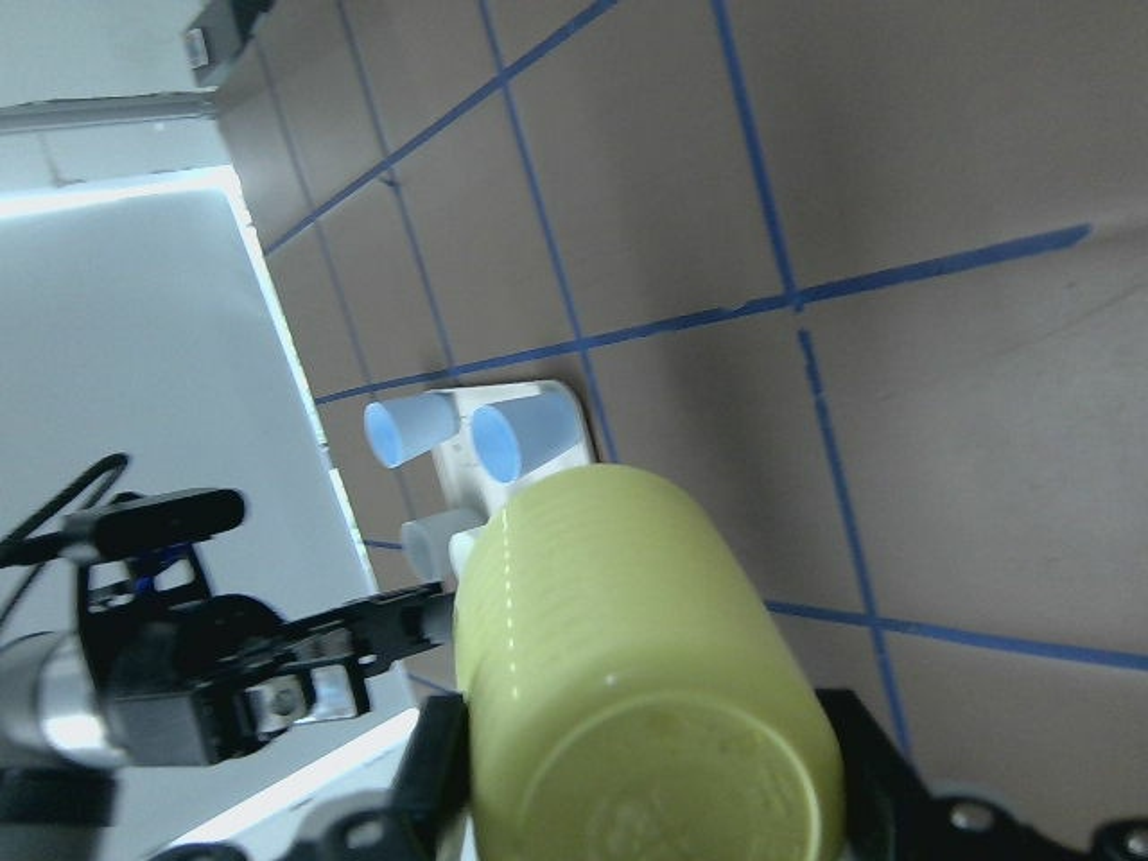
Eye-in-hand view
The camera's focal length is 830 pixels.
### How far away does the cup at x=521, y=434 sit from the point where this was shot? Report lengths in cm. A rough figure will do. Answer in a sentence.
Along the camera's viewing axis, the cup at x=521, y=434 is 74 centimeters out.

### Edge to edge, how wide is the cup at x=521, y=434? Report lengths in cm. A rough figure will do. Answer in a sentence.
The physical width of the cup at x=521, y=434 comes out to 7 centimeters.

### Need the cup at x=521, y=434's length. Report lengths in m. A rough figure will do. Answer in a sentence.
The estimate for the length of the cup at x=521, y=434 is 0.10 meters.

